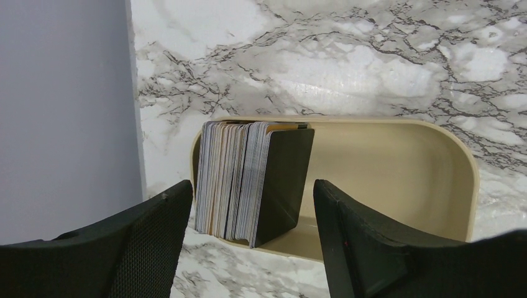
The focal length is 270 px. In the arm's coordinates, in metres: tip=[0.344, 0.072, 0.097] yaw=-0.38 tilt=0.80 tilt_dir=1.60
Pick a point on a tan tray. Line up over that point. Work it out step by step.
Tan tray: pixel (399, 164)
Where the gripper would land: (273, 173)
Error right in the image ≈ 0.080 m
Error up in the image ≈ 0.003 m
Image right, in the arm's axes = (cos(yaw), sin(yaw)) = (cos(-0.38), sin(-0.38)) = (0.929, -0.371)
Image up, in the arm's axes = (-sin(yaw), cos(yaw)) = (0.371, 0.929)
Move = error right × image right + error up × image up = 0.080 × (0.929, -0.371) + 0.003 × (0.371, 0.929) = (0.075, -0.027) m
Target = tip + move = (0.344, 0.072) + (0.075, -0.027) = (0.419, 0.045) m
Distance to move = √(0.075² + (-0.027)²) = 0.080 m
Already lined up (within 0.02 m)? 0.080 ≥ 0.02, so no
